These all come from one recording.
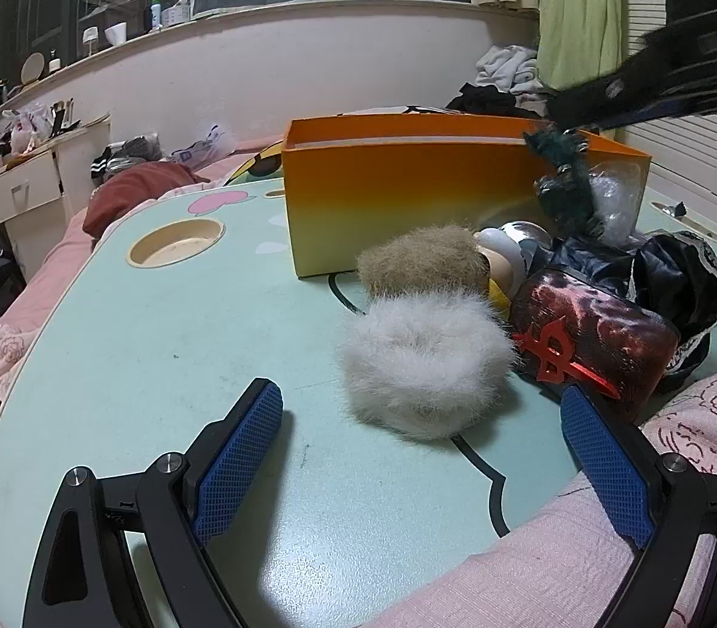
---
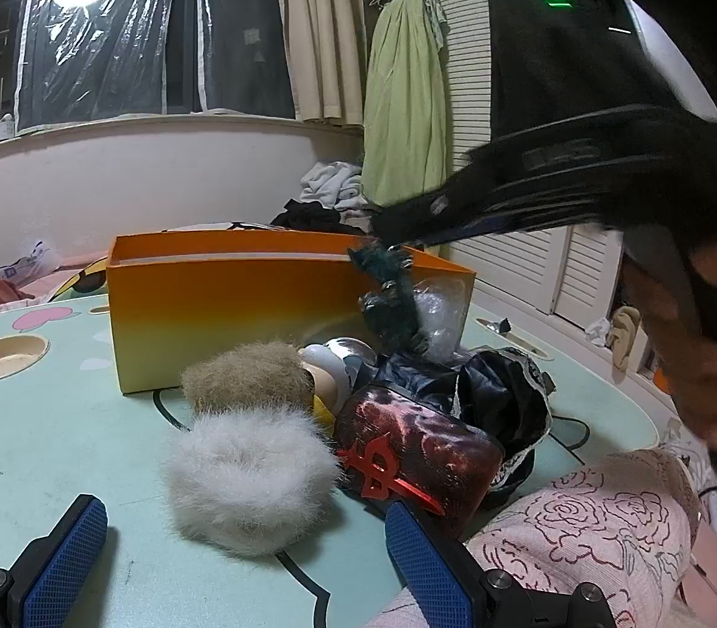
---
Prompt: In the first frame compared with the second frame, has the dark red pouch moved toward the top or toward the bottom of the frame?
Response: toward the top

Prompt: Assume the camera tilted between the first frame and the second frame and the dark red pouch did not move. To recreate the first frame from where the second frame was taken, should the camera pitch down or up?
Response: down

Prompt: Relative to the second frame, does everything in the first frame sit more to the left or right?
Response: right

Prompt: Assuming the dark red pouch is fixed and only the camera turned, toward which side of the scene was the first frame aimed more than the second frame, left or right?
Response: left

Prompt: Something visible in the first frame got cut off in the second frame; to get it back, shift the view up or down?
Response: down

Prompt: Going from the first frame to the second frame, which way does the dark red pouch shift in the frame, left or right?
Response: left

